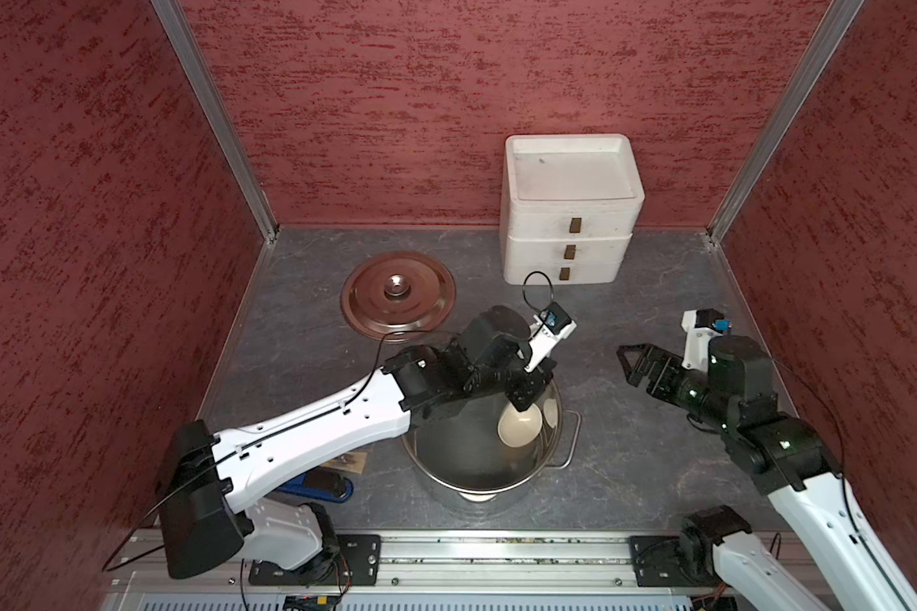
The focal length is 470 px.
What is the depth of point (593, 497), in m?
0.823
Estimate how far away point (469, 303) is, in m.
1.084
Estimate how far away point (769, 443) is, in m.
0.505
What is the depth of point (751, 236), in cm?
113.7
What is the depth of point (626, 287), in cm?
112.1
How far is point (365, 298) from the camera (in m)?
1.072
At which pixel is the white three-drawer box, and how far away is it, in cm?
(571, 205), 93.5 cm
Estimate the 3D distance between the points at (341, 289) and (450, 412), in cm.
65.4
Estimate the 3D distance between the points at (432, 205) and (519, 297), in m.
0.337
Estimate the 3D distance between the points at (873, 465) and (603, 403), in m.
0.445
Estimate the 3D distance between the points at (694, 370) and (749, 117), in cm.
66.6
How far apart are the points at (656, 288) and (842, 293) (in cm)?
35.1
